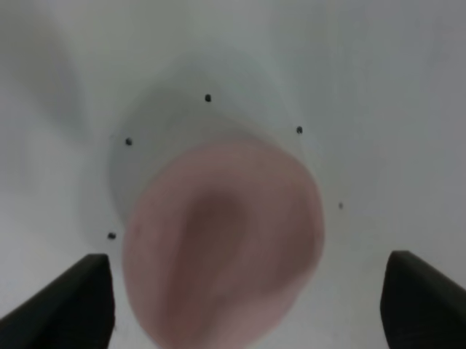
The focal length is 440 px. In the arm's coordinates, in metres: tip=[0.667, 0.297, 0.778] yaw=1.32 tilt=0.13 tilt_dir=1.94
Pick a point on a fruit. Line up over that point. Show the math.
Fruit: pixel (222, 243)
Where the gripper would land: (232, 219)
Error right in the picture ≈ -0.005 m
Error up in the picture ≈ -0.009 m
Picture right, in the arm's axes = (cos(yaw), sin(yaw)) = (cos(1.32), sin(1.32)) = (0.248, 0.969)
Picture up, in the arm's axes = (-sin(yaw), cos(yaw)) = (-0.969, 0.248)
Move = error right × picture right + error up × picture up = -0.005 × (0.248, 0.969) + (-0.009) × (-0.969, 0.248) = (0.007, -0.007) m
Goal = tip + move = (0.667, 0.297) + (0.007, -0.007) = (0.674, 0.290) m
Distance to move = √(0.007² + (-0.007)²) = 0.010 m
Lined up before the move (within 0.02 m)? 0.010 < 0.02, so yes
